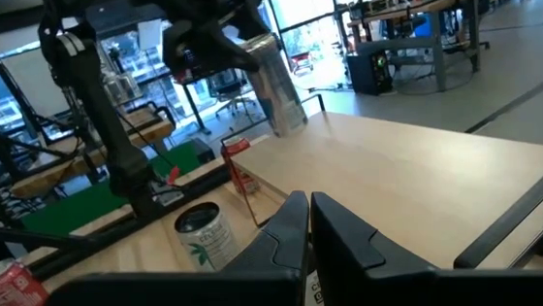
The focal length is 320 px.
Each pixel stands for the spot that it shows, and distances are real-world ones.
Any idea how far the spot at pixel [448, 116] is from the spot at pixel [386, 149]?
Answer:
About 256.1 centimeters
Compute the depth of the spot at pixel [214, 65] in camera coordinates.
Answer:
About 40.5 centimeters
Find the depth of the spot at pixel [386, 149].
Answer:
About 33.6 centimeters
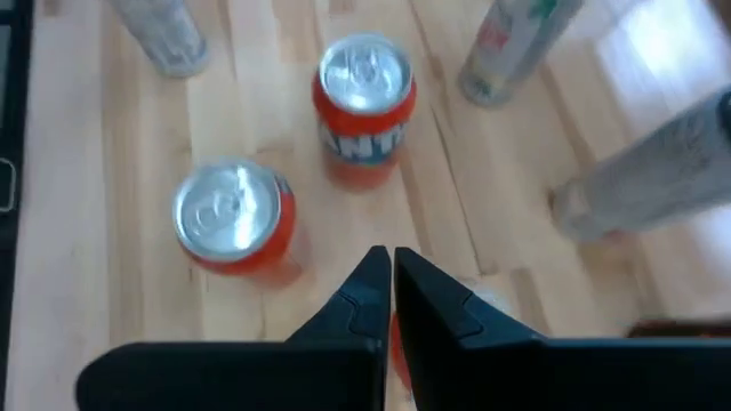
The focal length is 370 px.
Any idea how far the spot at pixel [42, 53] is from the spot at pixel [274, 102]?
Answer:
About 22.8 centimeters
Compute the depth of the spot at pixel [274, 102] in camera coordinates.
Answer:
About 34.5 centimeters
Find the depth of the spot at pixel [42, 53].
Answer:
About 34.9 centimeters
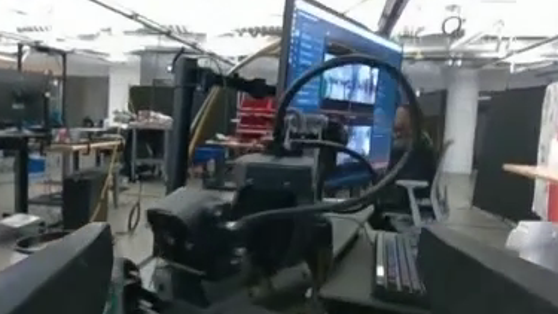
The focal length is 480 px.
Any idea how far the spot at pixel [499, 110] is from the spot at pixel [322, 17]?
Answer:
About 474.1 centimeters
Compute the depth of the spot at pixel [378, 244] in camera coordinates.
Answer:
About 125.9 centimeters
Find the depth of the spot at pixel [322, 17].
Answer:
About 106.4 centimeters
